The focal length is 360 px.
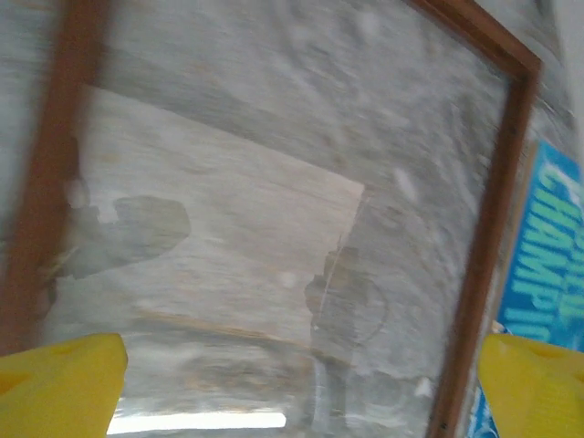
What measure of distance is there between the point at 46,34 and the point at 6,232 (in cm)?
8.5

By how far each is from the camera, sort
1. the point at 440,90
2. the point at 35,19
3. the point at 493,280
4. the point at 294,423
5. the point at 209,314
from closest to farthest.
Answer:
the point at 35,19 < the point at 209,314 < the point at 294,423 < the point at 440,90 < the point at 493,280

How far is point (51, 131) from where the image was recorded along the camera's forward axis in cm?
15.2

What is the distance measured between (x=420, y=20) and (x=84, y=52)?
21.5 cm

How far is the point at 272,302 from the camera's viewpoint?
0.720 ft

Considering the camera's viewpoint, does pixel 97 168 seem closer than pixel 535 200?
Yes

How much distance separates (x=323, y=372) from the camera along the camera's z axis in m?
0.247

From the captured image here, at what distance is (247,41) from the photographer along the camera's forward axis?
0.627ft

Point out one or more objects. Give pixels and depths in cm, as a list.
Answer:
- wooden moulding (497,228): 31.8 cm

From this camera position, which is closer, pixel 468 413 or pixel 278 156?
pixel 278 156

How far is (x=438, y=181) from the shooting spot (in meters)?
0.282

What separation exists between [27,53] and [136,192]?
0.230 ft

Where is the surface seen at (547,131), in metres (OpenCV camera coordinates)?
(0.251, -0.088, 0.354)

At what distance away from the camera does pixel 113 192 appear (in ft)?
0.552

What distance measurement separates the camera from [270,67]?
7.84 inches

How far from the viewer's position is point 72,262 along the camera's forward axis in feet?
0.535

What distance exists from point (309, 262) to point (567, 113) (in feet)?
1.100

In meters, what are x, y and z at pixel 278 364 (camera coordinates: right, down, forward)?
(-0.011, 0.092, 0.228)
